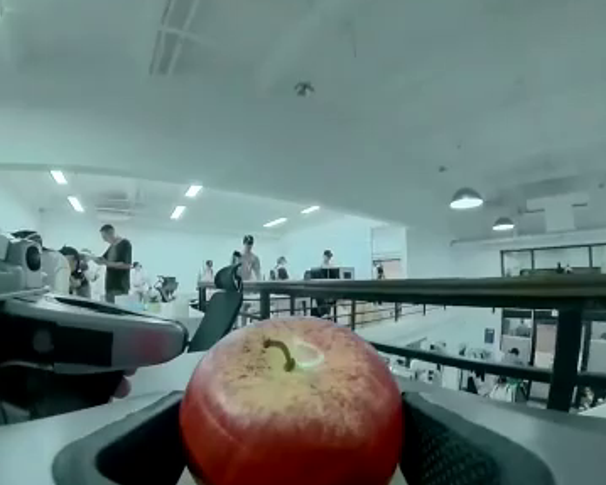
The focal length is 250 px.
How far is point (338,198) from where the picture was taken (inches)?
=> roughly 160.7 inches
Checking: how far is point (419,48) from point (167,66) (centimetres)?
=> roughly 282.0 centimetres
